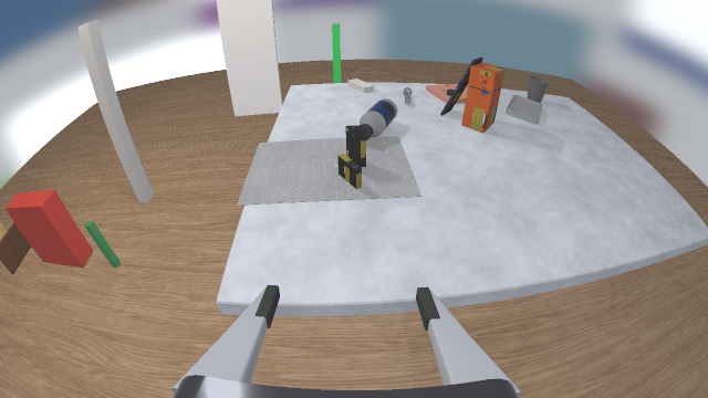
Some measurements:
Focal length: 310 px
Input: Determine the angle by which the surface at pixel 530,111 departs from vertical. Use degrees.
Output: 88 degrees
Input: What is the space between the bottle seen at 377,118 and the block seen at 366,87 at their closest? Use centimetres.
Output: 18 cm
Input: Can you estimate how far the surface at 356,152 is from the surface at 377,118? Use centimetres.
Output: 11 cm
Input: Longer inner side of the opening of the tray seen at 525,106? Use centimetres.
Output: 16 cm
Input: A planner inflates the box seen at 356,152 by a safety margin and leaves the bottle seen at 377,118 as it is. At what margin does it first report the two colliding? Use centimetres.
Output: 5 cm
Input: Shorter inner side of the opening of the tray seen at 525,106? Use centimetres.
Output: 9 cm
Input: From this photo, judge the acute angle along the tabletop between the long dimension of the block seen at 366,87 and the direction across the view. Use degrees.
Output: 56 degrees
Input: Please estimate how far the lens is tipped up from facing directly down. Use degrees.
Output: 51 degrees
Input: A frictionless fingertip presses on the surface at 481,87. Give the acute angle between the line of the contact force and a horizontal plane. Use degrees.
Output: 0 degrees
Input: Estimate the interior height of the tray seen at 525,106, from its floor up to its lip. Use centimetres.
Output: 1 cm
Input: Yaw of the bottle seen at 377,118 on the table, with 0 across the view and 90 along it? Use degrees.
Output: 66 degrees
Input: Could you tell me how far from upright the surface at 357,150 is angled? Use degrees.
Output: 0 degrees
